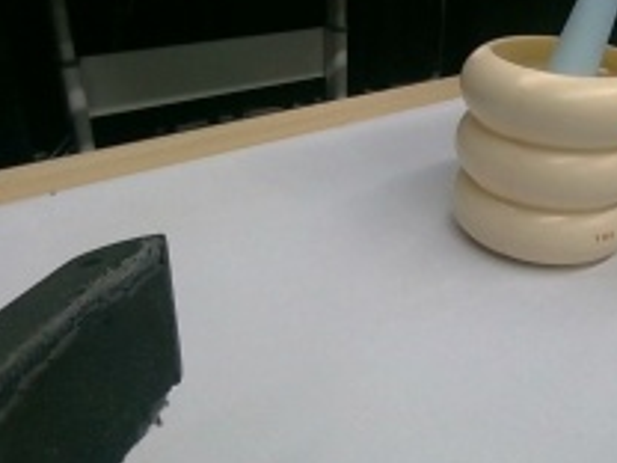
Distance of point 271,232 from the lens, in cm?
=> 35.6 centimetres
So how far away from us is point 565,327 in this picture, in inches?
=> 10.9 inches
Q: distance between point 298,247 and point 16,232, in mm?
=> 143 millimetres
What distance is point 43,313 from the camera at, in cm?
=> 6.9 centimetres
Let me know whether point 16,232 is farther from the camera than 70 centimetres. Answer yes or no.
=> No
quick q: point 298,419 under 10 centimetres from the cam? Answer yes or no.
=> No
